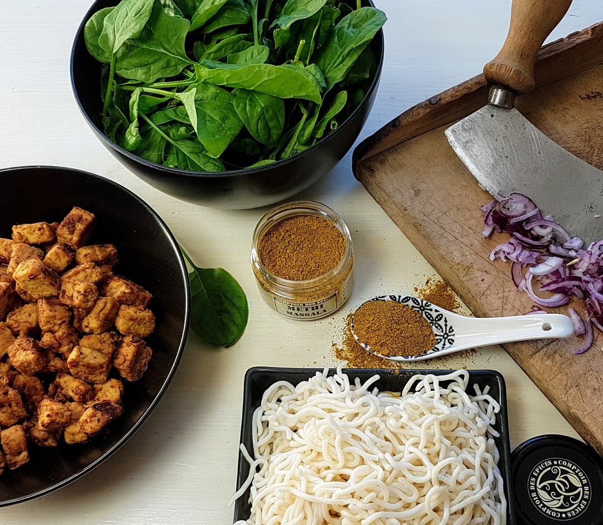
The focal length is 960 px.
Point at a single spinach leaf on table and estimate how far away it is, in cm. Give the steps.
Pixel: (216, 305)
Edges: (180, 247), (231, 345)
Size in the image = √((231 - 180)² + (345 - 247)²) = 110 px
Real size ≈ 6.8 cm
Depth = focal length × real size / size in the image = 960 × 6.8 / 110 = 59.3 cm
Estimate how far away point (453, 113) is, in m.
0.615
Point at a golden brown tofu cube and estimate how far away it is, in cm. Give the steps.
Pixel: (127, 292)
Edges: (106, 285), (150, 300)
Size in the image = √((150 - 106)² + (300 - 285)²) = 46 px
Real size ≈ 2.7 cm
Depth = focal length × real size / size in the image = 960 × 2.7 / 46 = 56.3 cm
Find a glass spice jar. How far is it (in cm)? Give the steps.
Pixel: (304, 289)
Edges: (293, 202), (313, 318)
Size in the image = √((313 - 293)² + (318 - 202)²) = 118 px
Real size ≈ 7.0 cm
Depth = focal length × real size / size in the image = 960 × 7.0 / 118 = 56.9 cm
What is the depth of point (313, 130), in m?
0.562
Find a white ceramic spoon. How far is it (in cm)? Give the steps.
Pixel: (475, 329)
Edges: (353, 329), (572, 329)
Size in the image = 572 - 353 = 219 px
Real size ≈ 12.8 cm
Depth = focal length × real size / size in the image = 960 × 12.8 / 219 = 56.1 cm
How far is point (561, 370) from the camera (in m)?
0.544
